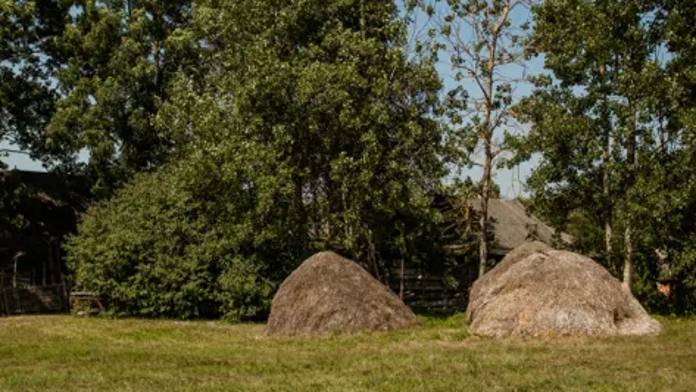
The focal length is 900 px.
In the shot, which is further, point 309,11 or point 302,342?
point 309,11

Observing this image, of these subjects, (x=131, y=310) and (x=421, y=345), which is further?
(x=131, y=310)

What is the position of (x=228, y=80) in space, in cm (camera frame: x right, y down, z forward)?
(-427, -414, 3200)

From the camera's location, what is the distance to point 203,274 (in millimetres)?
31693

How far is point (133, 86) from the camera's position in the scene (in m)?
38.6

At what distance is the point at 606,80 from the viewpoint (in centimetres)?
2952

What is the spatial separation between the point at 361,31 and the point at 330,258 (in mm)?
11651

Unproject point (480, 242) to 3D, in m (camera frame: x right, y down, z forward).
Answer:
(4.72, 1.65, 32.68)

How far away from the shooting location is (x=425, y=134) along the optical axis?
31.6m

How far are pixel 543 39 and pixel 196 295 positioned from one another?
1503 centimetres

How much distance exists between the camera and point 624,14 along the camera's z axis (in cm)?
2853

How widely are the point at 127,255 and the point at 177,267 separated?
2.19m

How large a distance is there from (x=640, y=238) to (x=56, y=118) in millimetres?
23256

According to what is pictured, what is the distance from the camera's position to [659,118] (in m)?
29.5

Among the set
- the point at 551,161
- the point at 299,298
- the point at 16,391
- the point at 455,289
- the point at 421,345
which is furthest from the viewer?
the point at 455,289

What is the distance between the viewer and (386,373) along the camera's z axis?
14542 mm

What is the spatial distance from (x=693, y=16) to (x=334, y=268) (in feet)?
47.2

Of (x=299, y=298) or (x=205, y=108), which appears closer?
(x=299, y=298)

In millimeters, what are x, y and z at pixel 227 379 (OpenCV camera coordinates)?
(-1897, 2866, 14186)

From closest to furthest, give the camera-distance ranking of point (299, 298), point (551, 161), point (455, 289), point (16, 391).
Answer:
point (16, 391) → point (299, 298) → point (551, 161) → point (455, 289)

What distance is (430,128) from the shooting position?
103 ft

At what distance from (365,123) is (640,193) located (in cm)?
922

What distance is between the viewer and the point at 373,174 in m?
30.9
